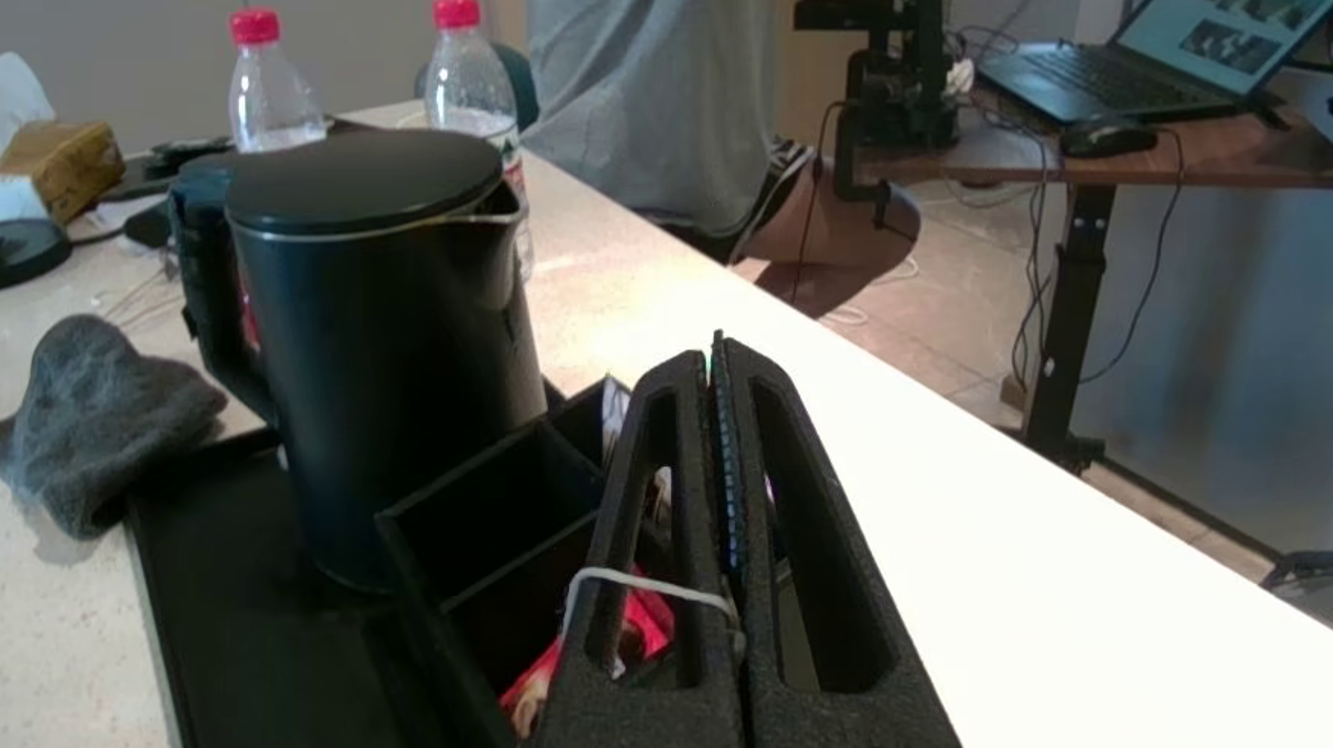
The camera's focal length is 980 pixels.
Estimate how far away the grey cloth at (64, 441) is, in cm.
57.9
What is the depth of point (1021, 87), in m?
1.243
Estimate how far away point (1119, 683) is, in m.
0.391
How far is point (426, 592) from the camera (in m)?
0.370
